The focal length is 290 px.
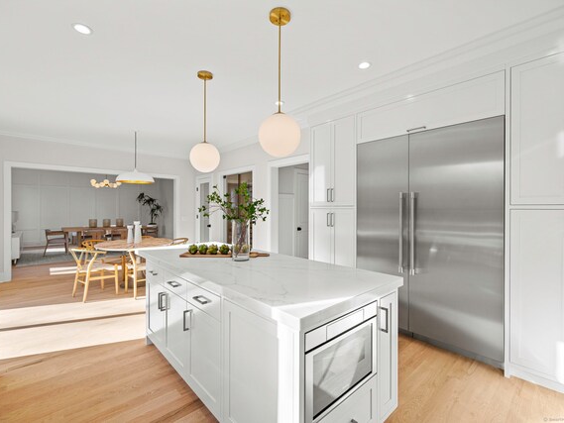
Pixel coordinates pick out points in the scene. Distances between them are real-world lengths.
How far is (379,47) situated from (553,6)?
3.47 ft

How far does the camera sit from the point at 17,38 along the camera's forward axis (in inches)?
86.7

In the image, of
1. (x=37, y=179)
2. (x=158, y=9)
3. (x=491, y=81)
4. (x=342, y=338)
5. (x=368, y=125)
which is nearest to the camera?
(x=342, y=338)

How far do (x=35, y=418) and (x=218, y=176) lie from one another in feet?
16.3

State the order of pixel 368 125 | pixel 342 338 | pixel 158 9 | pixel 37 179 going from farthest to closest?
pixel 37 179 > pixel 368 125 > pixel 158 9 > pixel 342 338

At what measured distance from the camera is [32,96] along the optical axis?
334 cm

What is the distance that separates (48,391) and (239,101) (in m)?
3.23

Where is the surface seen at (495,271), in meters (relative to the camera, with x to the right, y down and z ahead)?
(1.64, 0.47, 2.27)

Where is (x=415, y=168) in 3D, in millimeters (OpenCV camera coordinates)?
(1225, -390, 2694)

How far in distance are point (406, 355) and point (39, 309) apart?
13.9 feet

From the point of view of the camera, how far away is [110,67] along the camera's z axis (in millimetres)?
2684

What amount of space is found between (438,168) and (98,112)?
163 inches

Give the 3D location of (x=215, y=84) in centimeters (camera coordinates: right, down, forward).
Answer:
(-70, -134, 309)

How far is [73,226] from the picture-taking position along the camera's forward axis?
10172 millimetres

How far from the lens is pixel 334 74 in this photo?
285cm

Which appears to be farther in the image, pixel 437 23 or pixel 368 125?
pixel 368 125

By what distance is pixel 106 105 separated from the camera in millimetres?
3650

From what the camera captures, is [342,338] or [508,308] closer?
[342,338]

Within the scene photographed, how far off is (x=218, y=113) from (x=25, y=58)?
6.65ft

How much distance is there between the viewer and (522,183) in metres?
2.14

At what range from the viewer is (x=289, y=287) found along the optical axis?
1459 mm

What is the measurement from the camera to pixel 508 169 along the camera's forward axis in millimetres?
2196

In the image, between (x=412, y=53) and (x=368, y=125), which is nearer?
(x=412, y=53)
